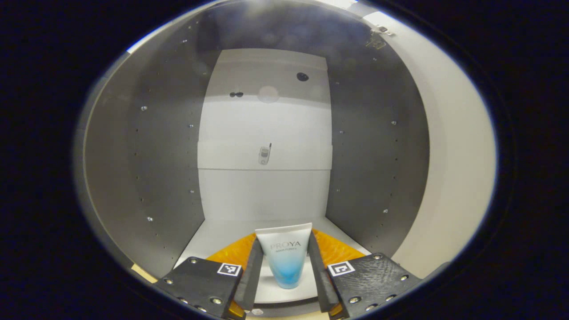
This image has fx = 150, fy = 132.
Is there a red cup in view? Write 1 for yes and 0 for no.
0

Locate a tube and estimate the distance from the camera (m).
<284, 260>, 0.114 metres

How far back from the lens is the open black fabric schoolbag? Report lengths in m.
I can't spot any open black fabric schoolbag.

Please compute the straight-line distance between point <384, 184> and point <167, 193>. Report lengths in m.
0.384 metres.

